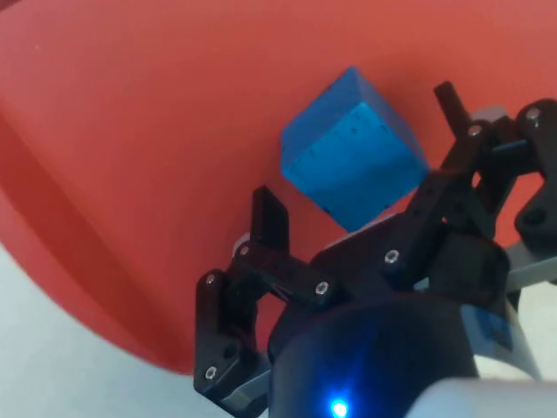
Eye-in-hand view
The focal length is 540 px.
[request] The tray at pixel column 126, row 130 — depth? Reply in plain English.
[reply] 11.5 in.
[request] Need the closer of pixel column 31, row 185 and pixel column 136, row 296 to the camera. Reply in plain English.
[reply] Should be pixel column 31, row 185.
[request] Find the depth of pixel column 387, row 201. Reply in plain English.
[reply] Pixel column 387, row 201 sits about 9.5 in away.
